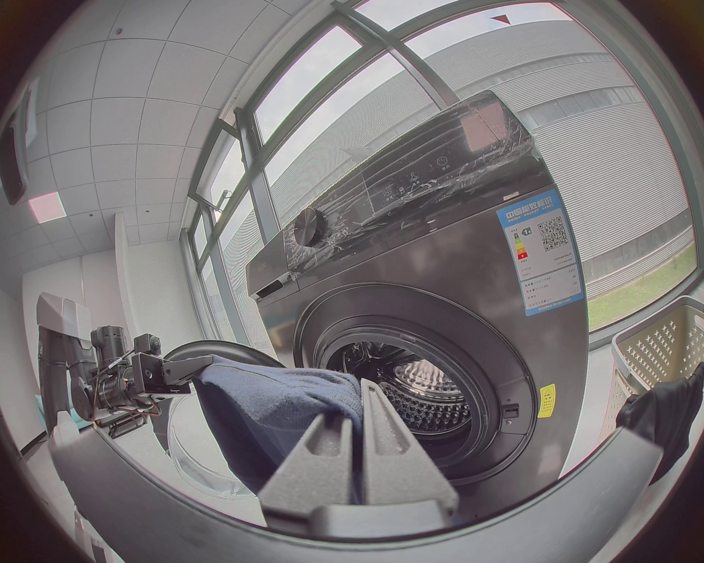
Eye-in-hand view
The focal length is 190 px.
For this image, determine the depth of the spot at [416, 311]. (in centimetres)
22.3 centimeters.
For this image, determine the depth of the spot at [327, 114]. (in centimetres)
107.7 centimeters.
For this image, determine the depth of the spot at [186, 238]. (in centimetres)
310.0 centimeters.
For this image, determine the depth of the spot at [514, 341]. (in centimetres)
15.9 centimeters.
For this image, determine the depth of the spot at [182, 278]. (in centimetres)
289.9 centimeters.
For this image, determine the depth of the spot at [523, 279]. (in centimetres)
14.5 centimeters.
Give me the direct distance from the spot at [327, 114] to the spot at [523, 279]. (in centimetres)
153.6 centimeters.
Let me know the depth of the spot at [312, 312]. (in centimetres)
33.3 centimeters.
